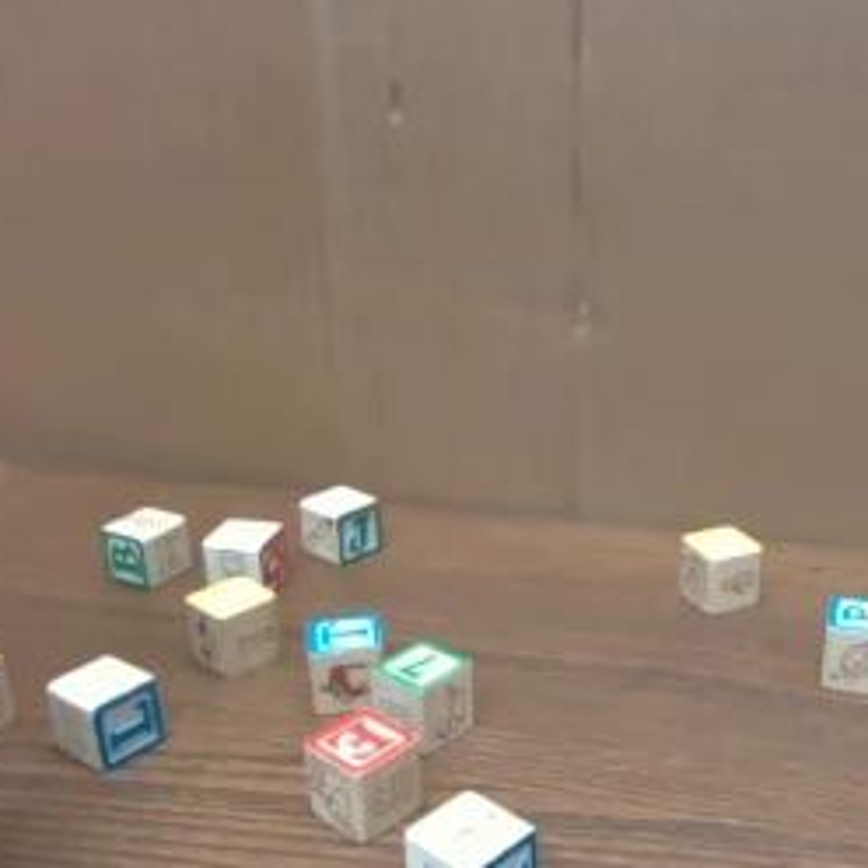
Q: To increase the gap between the white-and-blue cube at pixel (x=862, y=617) and the red-faced cube at pixel (x=365, y=768) by moving only the white-and-blue cube at pixel (x=862, y=617), do I sweep it right or left in the image?
A: Right
Q: Hauling the cream cube at pixel (x=474, y=848) over to the white-and-blue cube at pixel (x=862, y=617), which side of the cream cube at pixel (x=474, y=848) is the leading side, left or right?
A: Right
